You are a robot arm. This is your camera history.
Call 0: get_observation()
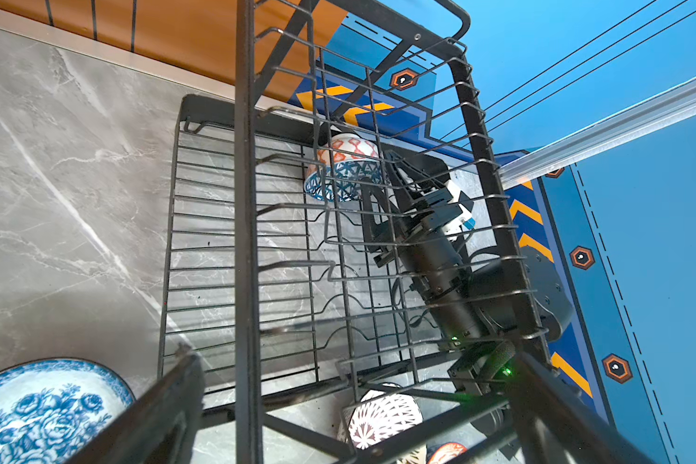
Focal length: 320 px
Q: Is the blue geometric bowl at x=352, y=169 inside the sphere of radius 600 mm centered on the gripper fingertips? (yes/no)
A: Yes.
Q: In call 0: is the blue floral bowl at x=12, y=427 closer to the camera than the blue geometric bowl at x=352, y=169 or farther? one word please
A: Closer.
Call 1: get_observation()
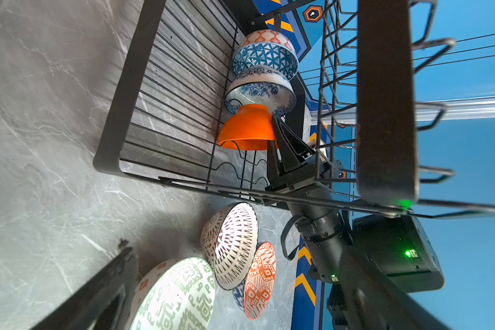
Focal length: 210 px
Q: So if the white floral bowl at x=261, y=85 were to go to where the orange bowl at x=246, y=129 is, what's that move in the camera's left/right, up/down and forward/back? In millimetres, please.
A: Left: 25 mm, down: 68 mm and back: 48 mm.
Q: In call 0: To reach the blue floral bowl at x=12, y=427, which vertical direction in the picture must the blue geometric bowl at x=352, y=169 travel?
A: Down.
